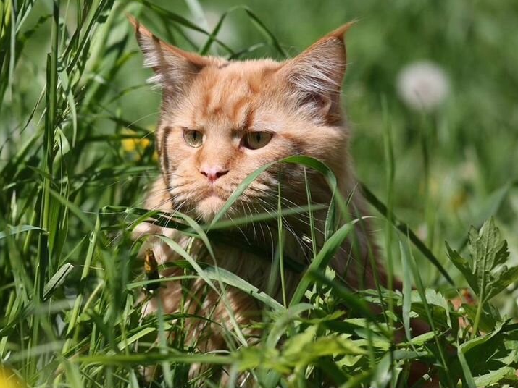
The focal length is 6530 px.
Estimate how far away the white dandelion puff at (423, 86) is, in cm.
482.2
